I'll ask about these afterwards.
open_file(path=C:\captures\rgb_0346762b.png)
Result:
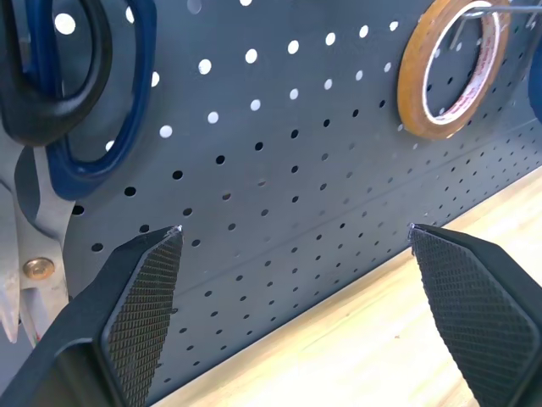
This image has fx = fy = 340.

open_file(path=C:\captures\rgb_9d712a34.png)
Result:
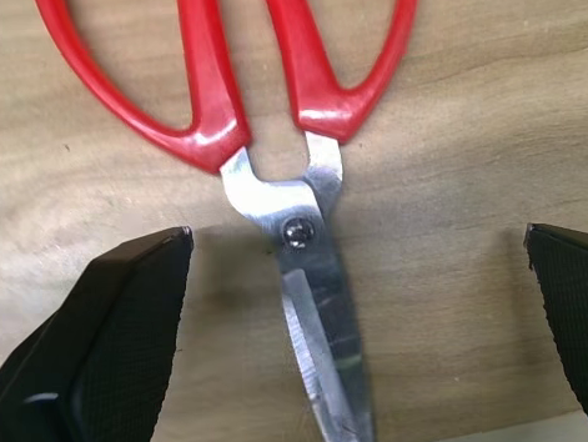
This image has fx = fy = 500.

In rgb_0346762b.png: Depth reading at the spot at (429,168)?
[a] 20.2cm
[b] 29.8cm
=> [b]
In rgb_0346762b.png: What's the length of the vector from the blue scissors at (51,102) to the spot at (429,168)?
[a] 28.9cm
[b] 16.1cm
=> [a]
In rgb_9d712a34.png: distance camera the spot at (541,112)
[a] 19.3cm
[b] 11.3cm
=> [b]
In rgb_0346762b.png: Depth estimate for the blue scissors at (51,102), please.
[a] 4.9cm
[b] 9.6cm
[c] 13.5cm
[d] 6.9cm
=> [b]
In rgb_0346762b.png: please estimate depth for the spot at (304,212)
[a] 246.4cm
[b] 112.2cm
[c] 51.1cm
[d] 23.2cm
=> [d]
